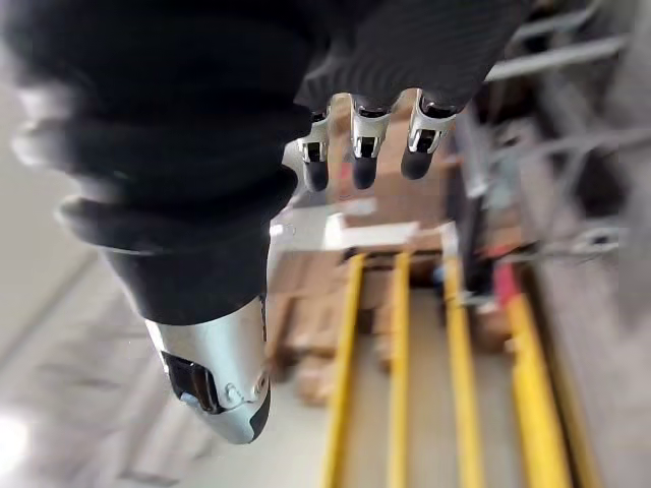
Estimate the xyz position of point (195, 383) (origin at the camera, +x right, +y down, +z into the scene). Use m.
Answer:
(-0.032, 0.033, 0.080)

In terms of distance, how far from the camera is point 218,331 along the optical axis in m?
0.07

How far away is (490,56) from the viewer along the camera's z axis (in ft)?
0.21

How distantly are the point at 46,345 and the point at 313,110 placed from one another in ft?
6.11

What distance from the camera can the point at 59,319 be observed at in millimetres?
1466

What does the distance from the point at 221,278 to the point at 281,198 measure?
2.2 cm

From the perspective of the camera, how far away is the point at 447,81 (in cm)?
6.9

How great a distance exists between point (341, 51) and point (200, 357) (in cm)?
7.5

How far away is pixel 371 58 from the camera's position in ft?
0.20

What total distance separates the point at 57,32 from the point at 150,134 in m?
0.01

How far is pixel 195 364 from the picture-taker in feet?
0.25

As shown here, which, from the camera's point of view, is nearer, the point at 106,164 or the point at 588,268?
the point at 106,164

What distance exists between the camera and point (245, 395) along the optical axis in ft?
0.29

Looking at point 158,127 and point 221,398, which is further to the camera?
point 221,398

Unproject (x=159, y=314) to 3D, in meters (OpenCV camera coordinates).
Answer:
(-0.034, 0.013, 0.066)

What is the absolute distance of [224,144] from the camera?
0.05 metres

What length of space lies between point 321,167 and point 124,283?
0.357 ft

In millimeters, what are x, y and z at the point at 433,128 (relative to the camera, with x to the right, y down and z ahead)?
(50, -56, 134)

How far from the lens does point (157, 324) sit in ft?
0.23

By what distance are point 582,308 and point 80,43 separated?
1.24 meters

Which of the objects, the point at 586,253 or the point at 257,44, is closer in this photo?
the point at 257,44

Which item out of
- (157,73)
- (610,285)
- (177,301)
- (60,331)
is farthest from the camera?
(60,331)

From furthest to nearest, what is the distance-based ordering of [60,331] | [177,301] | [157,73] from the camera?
[60,331], [177,301], [157,73]
